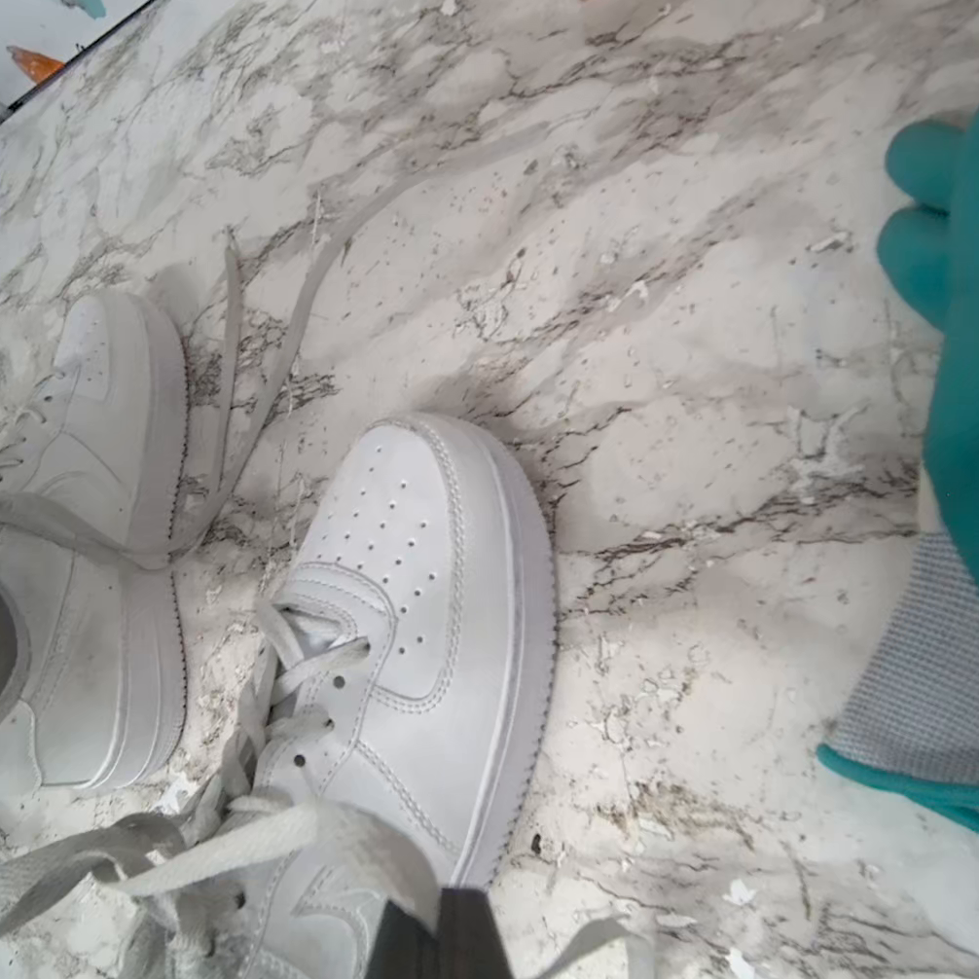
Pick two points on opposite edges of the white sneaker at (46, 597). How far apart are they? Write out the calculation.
True span ≈ 19.7 cm
Edge pixels: (43, 783), (50, 376)
Span in the image = √((50 - 43)² + (783 - 376)²) = 407 px
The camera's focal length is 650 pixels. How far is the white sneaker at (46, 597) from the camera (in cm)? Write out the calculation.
Distance from the camera = focal length × true span / span in the image = 650 × 19.7 / 407 = 31.5 cm
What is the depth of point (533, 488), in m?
0.258
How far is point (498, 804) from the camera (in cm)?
22.4
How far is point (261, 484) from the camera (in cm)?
35.3
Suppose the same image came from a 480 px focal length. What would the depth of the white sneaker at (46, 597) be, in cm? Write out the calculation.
Distance from the camera = focal length × true span / span in the image = 480 × 19.7 / 407 = 23.2 cm
